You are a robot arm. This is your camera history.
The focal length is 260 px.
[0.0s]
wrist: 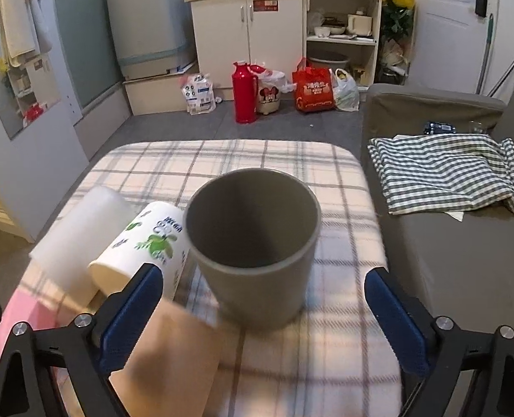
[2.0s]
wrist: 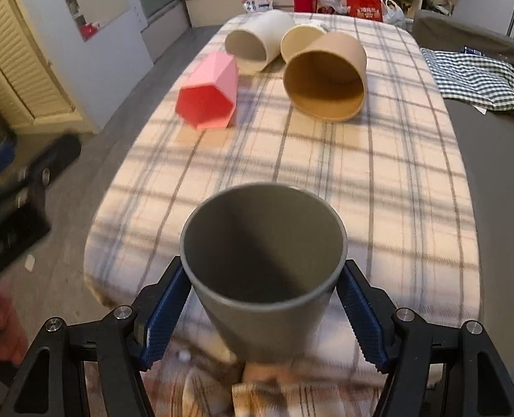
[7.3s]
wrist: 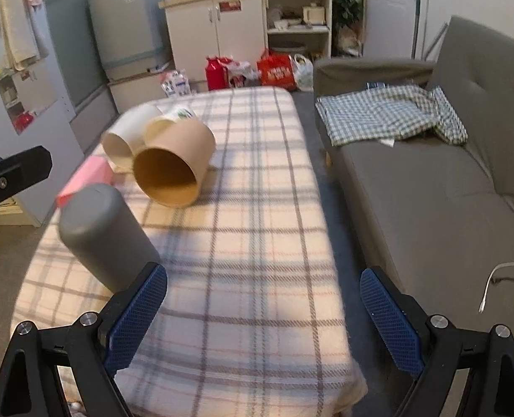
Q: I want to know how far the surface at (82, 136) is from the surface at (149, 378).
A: Roughly 176.7 centimetres in a straight line.
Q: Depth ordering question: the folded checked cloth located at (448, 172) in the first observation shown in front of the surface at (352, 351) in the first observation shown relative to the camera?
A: Nope.
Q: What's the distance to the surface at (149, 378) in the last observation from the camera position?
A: About 17.2 centimetres.
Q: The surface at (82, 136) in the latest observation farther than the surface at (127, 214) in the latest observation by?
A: The gap is 121.0 centimetres.
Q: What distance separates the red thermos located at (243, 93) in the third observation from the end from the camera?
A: 131.3 centimetres or so.
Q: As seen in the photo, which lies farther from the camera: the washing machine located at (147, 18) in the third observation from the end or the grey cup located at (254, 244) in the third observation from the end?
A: My answer is the washing machine.
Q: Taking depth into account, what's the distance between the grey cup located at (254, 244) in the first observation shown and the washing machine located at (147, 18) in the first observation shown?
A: Somewhere around 167.8 centimetres.
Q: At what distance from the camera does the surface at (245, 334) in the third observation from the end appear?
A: Roughly 18.1 centimetres.
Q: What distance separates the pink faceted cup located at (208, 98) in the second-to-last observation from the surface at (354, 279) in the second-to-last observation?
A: Around 22.7 centimetres.
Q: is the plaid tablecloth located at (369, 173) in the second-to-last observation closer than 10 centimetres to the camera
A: Nope.
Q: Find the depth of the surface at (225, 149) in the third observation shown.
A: About 38.6 centimetres.
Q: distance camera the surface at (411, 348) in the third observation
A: Its depth is about 6.2 centimetres.
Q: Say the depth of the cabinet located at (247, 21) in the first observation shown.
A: 126.2 centimetres.
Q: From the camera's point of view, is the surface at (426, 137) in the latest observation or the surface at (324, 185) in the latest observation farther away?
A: The surface at (324, 185) in the latest observation is the more distant one.
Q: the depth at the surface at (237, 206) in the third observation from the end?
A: Approximately 16.4 centimetres.
